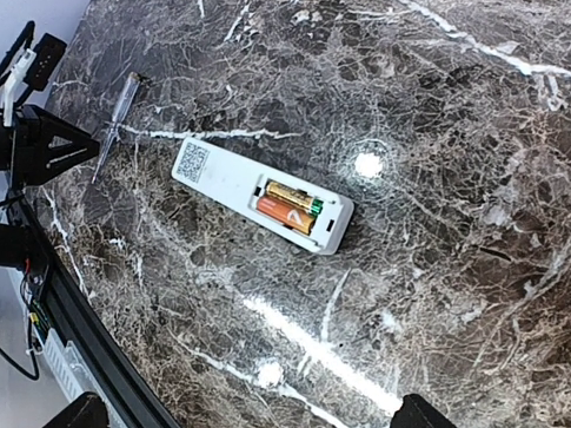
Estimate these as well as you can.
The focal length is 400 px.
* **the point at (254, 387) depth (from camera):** 0.255 m
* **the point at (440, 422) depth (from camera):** 0.078 m
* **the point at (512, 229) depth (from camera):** 0.182 m
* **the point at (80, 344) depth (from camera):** 0.391 m
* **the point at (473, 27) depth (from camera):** 0.206 m
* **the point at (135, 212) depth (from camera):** 0.363 m
